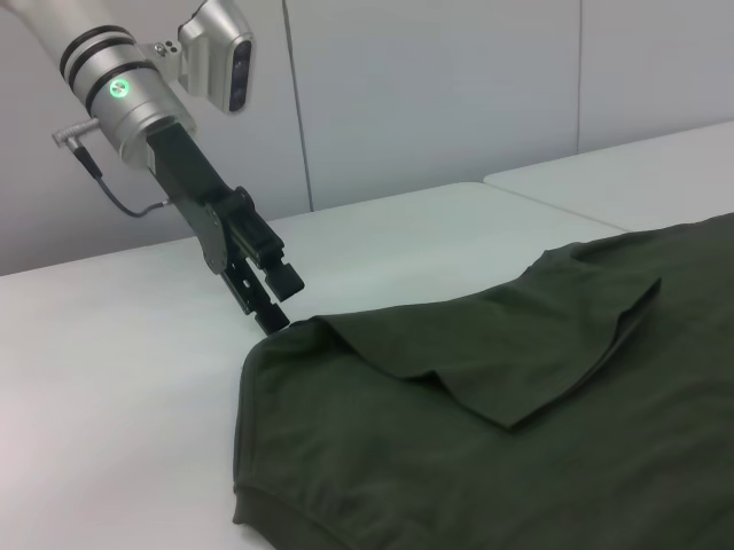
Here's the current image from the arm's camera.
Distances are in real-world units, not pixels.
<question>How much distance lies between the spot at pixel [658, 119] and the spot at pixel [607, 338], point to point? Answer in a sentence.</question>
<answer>Going straight from the spot at pixel [658, 119] to the spot at pixel [607, 338] covers 27.1 inches.</answer>
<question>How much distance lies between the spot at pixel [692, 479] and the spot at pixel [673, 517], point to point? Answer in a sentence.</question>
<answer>Going straight from the spot at pixel [692, 479] to the spot at pixel [673, 517] covers 1.2 inches.</answer>
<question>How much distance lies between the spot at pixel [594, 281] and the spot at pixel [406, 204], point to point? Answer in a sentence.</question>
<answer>Going straight from the spot at pixel [594, 281] to the spot at pixel [406, 204] covers 12.7 inches.</answer>
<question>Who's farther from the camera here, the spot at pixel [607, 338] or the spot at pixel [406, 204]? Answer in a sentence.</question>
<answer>Of the spot at pixel [607, 338] and the spot at pixel [406, 204], the one farther from the camera is the spot at pixel [406, 204].</answer>
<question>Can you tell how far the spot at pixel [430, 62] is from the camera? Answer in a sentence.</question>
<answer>The camera is separated from the spot at pixel [430, 62] by 34.3 inches.</answer>
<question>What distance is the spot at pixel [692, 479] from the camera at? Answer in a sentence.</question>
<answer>From the lens, the spot at pixel [692, 479] is about 12.6 inches away.</answer>
